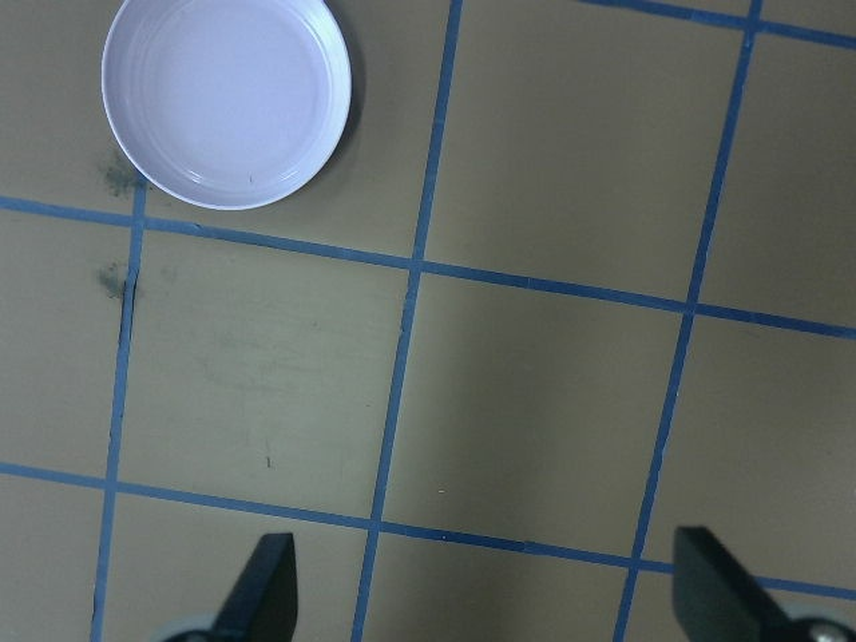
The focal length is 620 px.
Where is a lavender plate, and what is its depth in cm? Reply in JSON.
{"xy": [229, 100], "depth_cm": 51.3}
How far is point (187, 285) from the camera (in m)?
0.535
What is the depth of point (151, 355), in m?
0.543
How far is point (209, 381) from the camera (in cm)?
54.6
